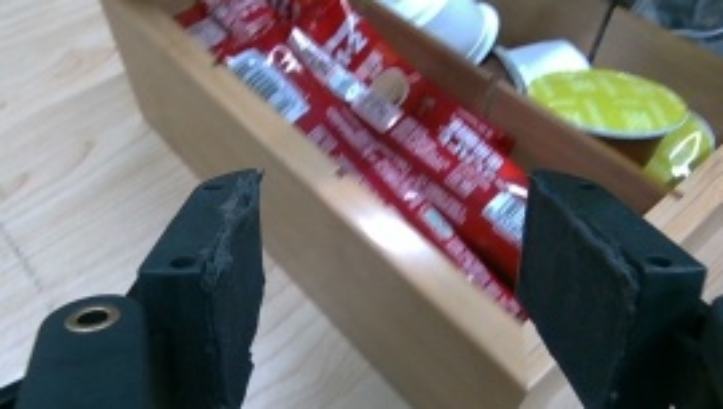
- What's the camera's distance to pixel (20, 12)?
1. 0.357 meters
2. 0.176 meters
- 1
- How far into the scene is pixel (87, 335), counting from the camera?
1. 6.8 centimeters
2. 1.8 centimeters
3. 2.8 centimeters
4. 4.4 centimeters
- 1
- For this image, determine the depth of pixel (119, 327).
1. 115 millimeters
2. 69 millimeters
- 2
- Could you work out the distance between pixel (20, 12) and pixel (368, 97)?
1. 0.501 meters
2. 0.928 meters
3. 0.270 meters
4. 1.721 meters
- 3
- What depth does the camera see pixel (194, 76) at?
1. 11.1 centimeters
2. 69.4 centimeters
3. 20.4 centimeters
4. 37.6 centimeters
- 3
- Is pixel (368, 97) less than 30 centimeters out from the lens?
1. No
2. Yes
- 2
